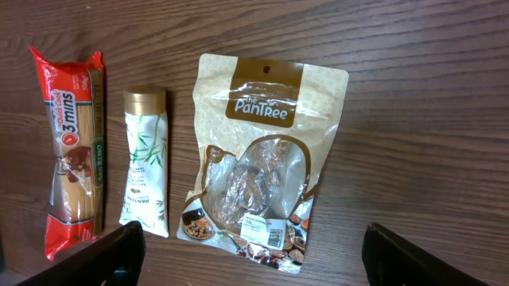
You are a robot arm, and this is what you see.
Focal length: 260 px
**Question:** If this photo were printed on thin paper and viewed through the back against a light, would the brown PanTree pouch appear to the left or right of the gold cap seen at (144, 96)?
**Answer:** left

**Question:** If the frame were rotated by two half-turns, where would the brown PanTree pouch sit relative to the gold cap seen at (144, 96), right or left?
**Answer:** right

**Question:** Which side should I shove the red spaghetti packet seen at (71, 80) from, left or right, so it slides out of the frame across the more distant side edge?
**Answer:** left

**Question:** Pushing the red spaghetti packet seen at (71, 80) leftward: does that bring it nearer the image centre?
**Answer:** no

